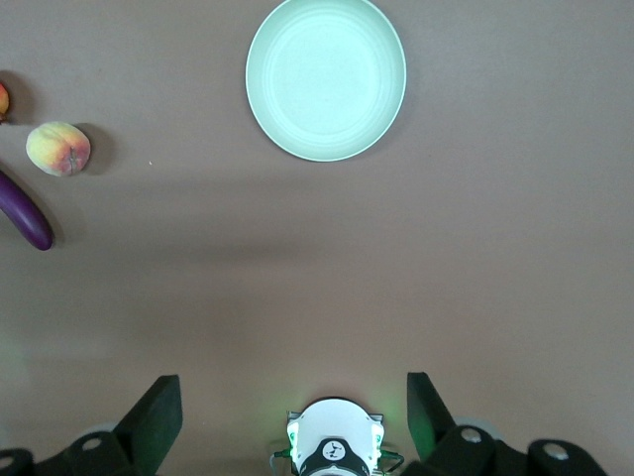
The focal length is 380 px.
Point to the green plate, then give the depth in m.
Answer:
(326, 78), 0.553 m

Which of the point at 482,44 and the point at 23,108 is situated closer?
the point at 482,44

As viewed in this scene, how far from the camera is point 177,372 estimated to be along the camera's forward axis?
73.8cm

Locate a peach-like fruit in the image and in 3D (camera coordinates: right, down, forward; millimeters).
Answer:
(58,148), at (-371, -130, 541)

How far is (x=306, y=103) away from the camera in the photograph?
564 millimetres

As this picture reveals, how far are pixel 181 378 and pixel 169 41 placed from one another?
0.592 metres

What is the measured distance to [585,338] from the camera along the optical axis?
67.2 cm

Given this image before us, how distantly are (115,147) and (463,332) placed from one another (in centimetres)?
66.3

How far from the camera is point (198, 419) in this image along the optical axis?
2.543ft

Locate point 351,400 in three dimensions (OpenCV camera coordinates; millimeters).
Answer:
(61, 310, 739)

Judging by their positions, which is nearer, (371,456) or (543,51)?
(543,51)

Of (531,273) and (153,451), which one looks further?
(531,273)

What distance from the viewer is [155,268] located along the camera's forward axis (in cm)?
66.9

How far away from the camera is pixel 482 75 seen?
21.48 inches

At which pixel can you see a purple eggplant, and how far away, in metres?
[29, 217], 0.624 metres

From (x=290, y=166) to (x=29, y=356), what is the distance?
0.643 meters

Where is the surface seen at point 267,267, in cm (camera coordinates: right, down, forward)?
(-8.8, 4.7, 65.7)

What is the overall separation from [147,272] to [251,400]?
0.318 metres

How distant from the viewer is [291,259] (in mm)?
651

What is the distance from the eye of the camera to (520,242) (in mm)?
622
